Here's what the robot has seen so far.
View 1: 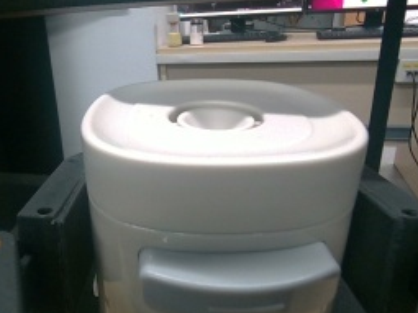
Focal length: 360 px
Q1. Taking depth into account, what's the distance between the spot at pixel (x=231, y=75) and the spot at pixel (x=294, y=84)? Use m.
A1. 0.25 metres

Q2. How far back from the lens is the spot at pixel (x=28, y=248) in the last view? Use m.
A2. 0.07 metres

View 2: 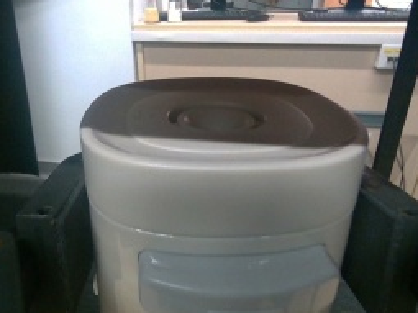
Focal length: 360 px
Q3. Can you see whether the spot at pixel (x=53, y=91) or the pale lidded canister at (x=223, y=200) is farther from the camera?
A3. the spot at pixel (x=53, y=91)

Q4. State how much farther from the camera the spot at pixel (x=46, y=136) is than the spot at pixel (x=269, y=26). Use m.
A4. 0.30 metres

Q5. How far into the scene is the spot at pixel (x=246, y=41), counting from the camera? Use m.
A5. 1.34 metres

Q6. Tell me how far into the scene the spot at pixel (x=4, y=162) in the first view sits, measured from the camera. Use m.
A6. 1.52 metres

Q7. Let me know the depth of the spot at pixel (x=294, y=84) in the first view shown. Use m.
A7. 1.43 metres

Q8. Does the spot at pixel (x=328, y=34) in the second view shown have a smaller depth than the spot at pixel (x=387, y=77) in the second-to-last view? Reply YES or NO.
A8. NO

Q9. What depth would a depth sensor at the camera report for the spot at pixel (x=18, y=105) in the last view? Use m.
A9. 1.37 metres

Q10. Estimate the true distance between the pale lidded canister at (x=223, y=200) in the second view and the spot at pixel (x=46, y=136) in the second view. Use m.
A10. 1.78 metres

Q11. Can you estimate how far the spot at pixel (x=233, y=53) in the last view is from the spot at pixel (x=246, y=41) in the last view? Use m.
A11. 0.07 metres

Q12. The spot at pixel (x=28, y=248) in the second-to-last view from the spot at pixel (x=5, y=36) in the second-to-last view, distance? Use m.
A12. 1.55 metres

